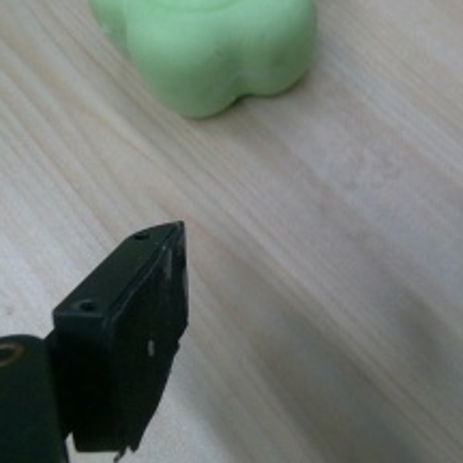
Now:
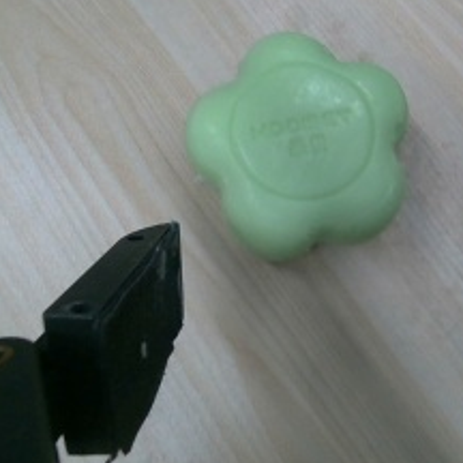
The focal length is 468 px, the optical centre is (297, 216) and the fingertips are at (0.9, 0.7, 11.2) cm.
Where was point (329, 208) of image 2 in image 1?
[232, 18]
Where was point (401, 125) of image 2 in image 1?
out of view
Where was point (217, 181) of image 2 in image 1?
[118, 16]
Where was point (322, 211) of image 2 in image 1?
[225, 21]
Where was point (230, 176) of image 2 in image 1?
[127, 4]
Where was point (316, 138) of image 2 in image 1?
out of view
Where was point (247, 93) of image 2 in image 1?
out of view
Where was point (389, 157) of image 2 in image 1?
out of view
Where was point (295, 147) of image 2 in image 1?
out of view
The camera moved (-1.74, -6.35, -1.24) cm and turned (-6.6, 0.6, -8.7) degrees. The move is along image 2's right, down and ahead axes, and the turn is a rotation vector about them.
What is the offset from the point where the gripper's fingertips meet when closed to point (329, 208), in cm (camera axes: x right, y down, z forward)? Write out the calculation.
Same point in image 1: (232, 18)
Lens distortion: small
With the camera's turn undone = (232, 18) rotated by (6.6, -0.6, 8.7) degrees = (260, -58)
Shift in y = -58 - 208 = -266 px
Pixels from centre = -58 - 216 = -274 px
Depth = (focal length * move down - pixels from centre * move ahead) / shift = (468 * (-6.35) - (-274) * (-1.24)) / (-266) = (-2971.8 - 339.76) / (-266) = -3311.56 / (-266) = 12.4 cm
Right of the camera = (x - centre x) * depth / focal length = (329 - 297) * 12.4 / 468 = 0.8 cm
Down from the camera = (y - centre y) * depth / focal length = (208 - 216) * 12.4 / 468 = -0.2 cm
From the fingertips = (right, down, depth) - fingertips = (0.8, -0.2, 12.4) - (0.9, 0.7, 11.2) = (-0.1, -0.9, 1.2) cm
Between the fingers? maybe
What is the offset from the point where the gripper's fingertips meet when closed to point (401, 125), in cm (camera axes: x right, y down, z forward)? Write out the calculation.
Same point in image 1: out of view, so can't triangulate
Depth: about 13.2 cm
Right of the camera = (x - centre x) * depth / focal length = (401 - 297) * 13.2 / 468 = 2.9 cm
Down from the camera = (y - centre y) * depth / focal length = (125 - 216) * 13.2 / 468 = -2.6 cm
From the fingertips = (right, down, depth) - fingertips = (2.9, -2.6, 13.2) - (0.9, 0.7, 11.2) = (2.0, -3.3, 2.0) cm
Between the fingers? no
